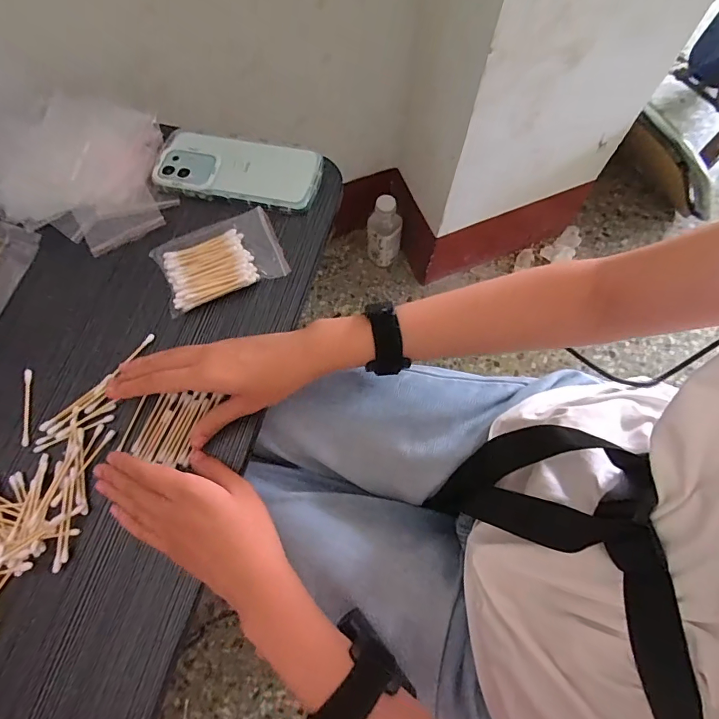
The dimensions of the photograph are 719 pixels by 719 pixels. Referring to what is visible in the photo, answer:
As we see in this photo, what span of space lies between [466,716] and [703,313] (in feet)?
1.107

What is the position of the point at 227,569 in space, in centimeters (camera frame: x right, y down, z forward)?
(-8.7, 13.8, 27.7)

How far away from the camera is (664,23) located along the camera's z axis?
57.7cm

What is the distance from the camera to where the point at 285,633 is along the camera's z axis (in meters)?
0.262

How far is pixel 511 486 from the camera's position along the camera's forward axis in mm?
345

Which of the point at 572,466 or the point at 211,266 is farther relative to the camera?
the point at 211,266

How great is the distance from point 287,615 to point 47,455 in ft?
0.783

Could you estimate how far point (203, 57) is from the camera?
1.875ft

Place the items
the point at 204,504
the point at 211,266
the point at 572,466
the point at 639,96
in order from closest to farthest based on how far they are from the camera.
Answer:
the point at 204,504 < the point at 572,466 < the point at 211,266 < the point at 639,96

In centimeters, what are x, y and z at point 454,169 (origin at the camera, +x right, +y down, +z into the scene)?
(14.4, -28.9, 66.2)

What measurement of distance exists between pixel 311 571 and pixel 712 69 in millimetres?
1200

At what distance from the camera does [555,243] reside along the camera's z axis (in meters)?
0.976

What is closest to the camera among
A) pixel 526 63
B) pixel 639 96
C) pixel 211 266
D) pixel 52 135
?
pixel 211 266

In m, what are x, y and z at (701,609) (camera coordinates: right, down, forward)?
(0.202, 0.148, 0.256)

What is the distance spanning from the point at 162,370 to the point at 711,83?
1217 mm

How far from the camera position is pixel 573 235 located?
3.237ft

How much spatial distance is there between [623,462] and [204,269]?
1.258ft

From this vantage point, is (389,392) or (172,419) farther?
(389,392)

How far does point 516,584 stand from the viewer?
0.322 metres

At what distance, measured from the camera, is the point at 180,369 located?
0.321 meters

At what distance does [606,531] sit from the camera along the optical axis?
289 mm

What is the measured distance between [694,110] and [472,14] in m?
0.948
